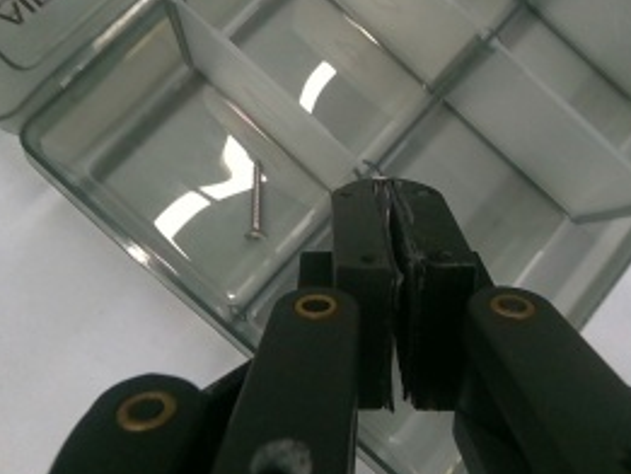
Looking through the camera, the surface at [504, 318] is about 7 cm away.
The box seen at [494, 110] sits 16 cm from the camera.
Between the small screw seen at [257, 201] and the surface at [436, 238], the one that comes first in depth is the surface at [436, 238].
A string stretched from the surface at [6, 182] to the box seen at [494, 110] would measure 15 cm.
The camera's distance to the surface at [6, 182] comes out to 16 cm.
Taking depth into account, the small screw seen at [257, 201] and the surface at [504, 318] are 10 cm apart.
